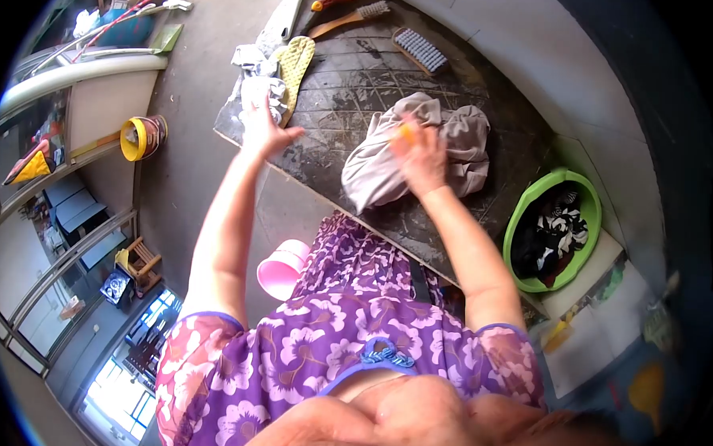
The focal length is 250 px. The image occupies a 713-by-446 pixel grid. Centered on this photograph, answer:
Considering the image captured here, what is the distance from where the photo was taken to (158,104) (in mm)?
1246

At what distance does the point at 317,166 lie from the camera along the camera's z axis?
0.529 meters

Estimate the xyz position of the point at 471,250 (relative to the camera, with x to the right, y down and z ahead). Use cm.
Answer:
(18.9, 4.4, 37.3)

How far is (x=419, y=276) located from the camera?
0.516 meters

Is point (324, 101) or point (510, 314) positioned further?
point (324, 101)

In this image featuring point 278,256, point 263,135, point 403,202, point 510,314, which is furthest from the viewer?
point 278,256

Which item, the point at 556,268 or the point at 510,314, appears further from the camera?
the point at 556,268

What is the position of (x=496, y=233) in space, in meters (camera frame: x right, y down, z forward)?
(0.358, 0.023, 0.554)

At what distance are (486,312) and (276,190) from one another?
1341 mm

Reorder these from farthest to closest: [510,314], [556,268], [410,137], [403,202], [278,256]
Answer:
[278,256]
[556,268]
[403,202]
[410,137]
[510,314]

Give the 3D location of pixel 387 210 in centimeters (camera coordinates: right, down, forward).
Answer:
(7.1, -2.9, 55.6)

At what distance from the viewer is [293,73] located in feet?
1.482

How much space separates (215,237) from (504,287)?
43.6 cm

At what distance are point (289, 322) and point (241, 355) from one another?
0.066 m

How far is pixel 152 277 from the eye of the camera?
2142 millimetres

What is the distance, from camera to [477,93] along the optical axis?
1.491ft

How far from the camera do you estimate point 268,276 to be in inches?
51.27

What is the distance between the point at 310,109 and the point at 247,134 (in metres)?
0.166

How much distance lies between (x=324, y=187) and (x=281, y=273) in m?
0.896

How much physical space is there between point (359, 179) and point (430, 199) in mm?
148

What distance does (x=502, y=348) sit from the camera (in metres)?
0.199

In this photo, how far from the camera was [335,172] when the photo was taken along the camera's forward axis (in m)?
0.530

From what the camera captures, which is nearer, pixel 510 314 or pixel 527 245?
pixel 510 314
